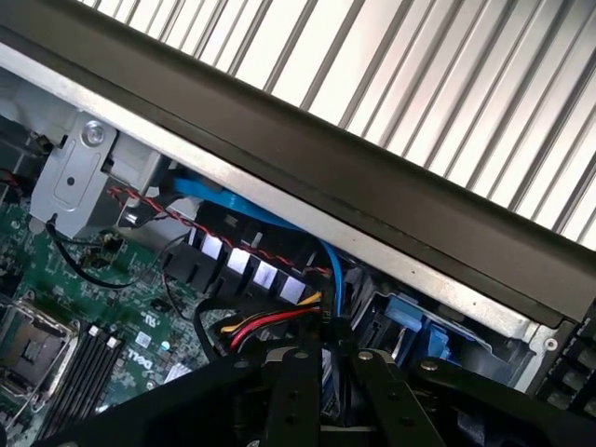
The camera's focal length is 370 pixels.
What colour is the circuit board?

Green.

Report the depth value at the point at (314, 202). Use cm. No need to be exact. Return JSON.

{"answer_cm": 16}

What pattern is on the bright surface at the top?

It has parallel ridges or stripes running diagonally.

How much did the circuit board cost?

I can't tell its price from the photo.

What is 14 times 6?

14 times 6 is 84.

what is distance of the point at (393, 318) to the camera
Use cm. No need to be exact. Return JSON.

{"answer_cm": 17}

